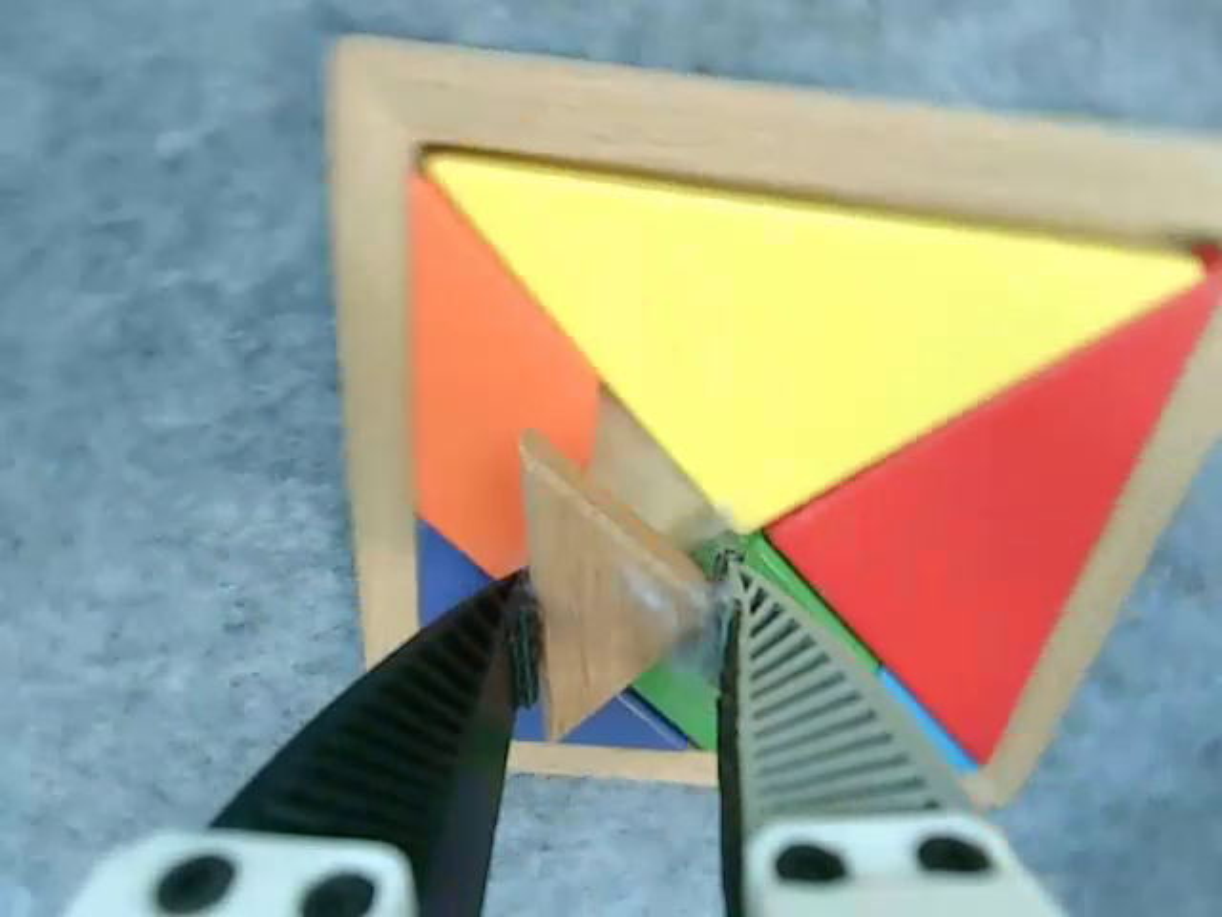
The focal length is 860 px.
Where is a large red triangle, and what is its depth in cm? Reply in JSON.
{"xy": [951, 549], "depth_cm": 13.0}
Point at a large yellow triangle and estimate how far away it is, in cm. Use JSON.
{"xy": [837, 329], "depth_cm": 11.2}
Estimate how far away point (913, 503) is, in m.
0.13
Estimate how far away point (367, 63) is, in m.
0.10
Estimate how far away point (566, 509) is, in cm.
11.5
